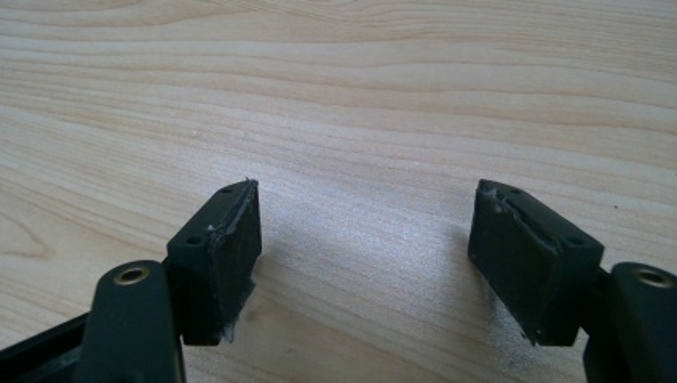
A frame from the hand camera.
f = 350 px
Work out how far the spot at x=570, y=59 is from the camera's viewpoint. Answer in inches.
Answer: 5.6 in
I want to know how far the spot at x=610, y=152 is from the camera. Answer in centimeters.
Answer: 12.0 cm
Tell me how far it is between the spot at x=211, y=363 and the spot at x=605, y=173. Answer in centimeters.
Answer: 13.7 cm
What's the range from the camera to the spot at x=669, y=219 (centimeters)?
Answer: 10.8 cm
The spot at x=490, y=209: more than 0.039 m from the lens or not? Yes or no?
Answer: yes
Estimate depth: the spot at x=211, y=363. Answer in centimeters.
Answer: 9.4 cm
